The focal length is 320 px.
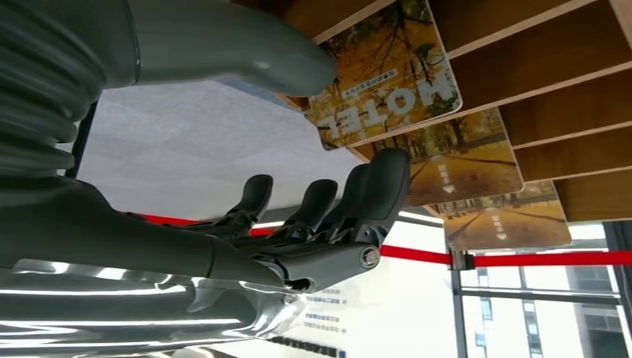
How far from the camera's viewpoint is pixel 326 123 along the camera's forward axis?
0.427ft

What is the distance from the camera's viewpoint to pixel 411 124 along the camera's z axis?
0.107 metres

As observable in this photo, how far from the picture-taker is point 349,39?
122 millimetres

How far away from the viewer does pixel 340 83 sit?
12.5 cm

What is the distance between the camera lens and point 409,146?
14.9 centimetres
